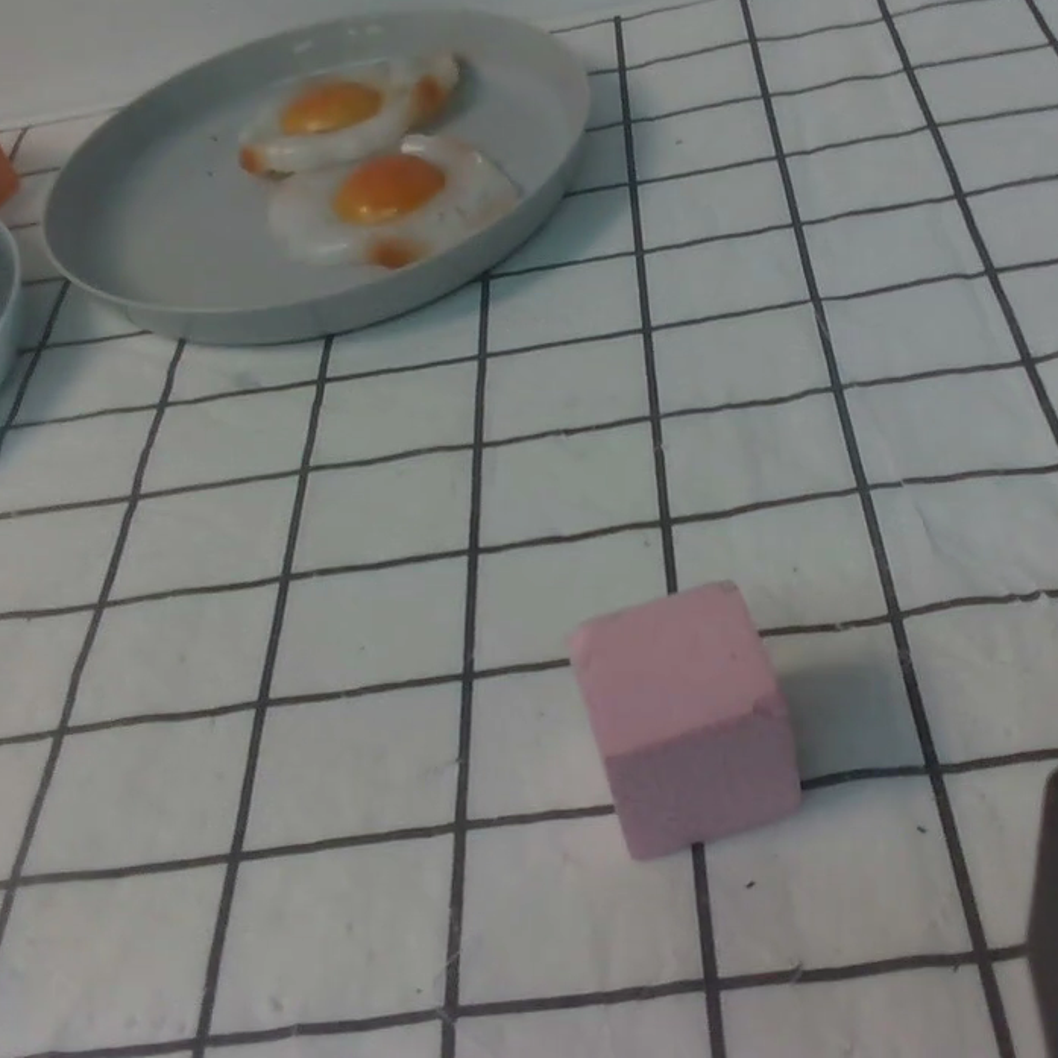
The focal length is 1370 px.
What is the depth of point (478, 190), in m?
0.441
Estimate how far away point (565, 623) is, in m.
0.314
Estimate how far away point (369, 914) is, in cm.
27.0
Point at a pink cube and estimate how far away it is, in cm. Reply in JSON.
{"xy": [670, 658], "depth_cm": 25.5}
